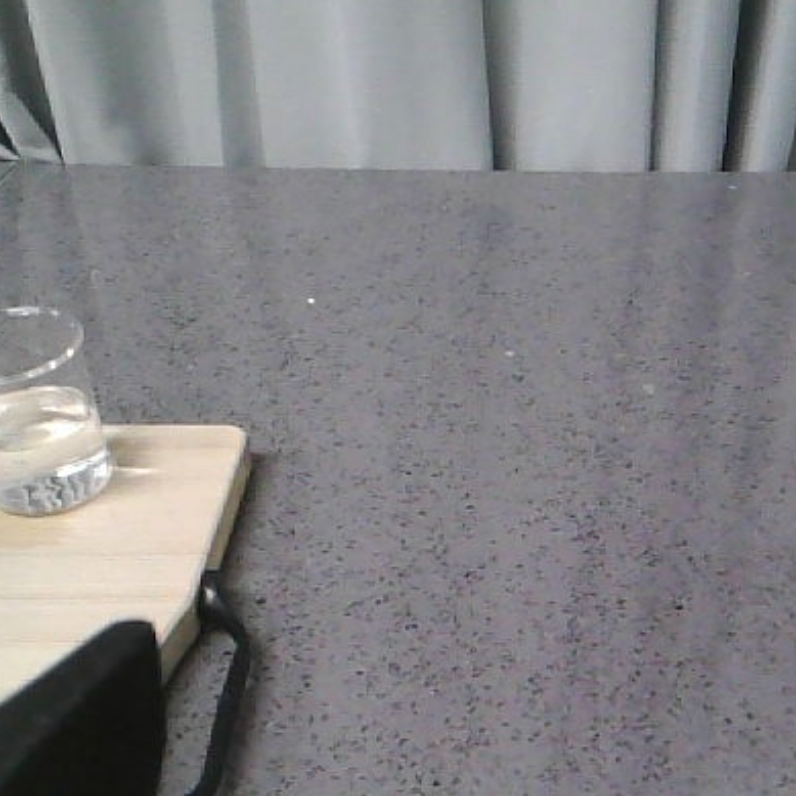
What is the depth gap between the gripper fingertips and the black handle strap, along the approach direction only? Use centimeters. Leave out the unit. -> 19.1
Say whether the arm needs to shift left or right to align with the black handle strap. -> left
